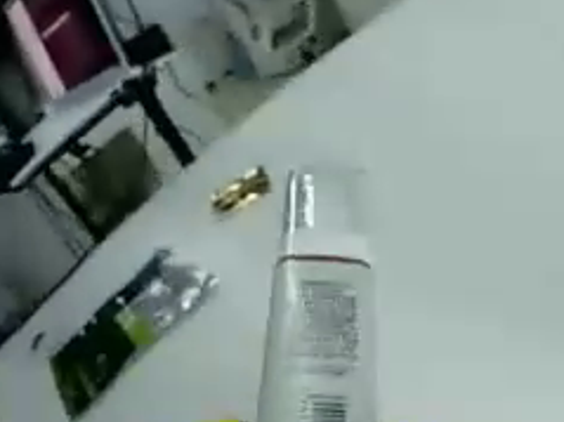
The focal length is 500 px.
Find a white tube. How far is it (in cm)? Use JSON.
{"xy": [315, 420], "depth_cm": 9.9}
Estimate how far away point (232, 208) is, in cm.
45.9
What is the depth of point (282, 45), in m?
2.789
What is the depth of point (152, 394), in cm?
29.0
